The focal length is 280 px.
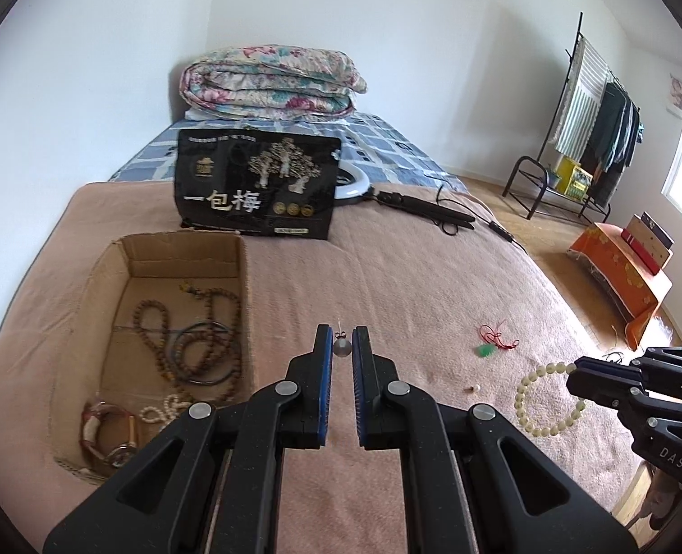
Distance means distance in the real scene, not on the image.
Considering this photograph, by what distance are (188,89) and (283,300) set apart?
0.982m

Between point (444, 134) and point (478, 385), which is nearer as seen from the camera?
point (478, 385)

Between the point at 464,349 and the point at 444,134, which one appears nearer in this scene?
the point at 464,349

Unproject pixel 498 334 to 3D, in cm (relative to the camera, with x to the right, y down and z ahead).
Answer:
(21.7, 8.2, 33.5)

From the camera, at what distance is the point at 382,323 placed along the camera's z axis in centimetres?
32.1

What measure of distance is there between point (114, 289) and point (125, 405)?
0.135 metres

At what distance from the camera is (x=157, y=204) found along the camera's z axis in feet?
1.321

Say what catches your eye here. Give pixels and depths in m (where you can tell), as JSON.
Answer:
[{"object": "cardboard box", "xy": [181, 254], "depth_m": 0.286}, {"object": "black snack bag", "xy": [256, 186], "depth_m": 0.360}, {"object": "small grey ball earring", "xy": [341, 347], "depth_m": 0.123}, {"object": "folded floral quilt", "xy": [272, 83], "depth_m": 0.857}, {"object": "clothes rack", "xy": [596, 128]}, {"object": "orange-covered stand", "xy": [623, 272]}]

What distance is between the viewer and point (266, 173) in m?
0.353

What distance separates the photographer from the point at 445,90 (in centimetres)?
139.8

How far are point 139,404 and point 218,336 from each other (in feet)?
0.364

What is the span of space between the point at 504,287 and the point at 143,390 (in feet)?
1.698

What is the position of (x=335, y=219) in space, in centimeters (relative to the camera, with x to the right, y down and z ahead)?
(-1.0, -9.9, 46.9)

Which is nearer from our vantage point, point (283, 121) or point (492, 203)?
point (283, 121)

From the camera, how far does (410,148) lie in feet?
3.247

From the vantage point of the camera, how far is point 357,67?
4.078 ft

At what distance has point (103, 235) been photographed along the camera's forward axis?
32.2 cm

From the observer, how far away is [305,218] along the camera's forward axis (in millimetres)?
386
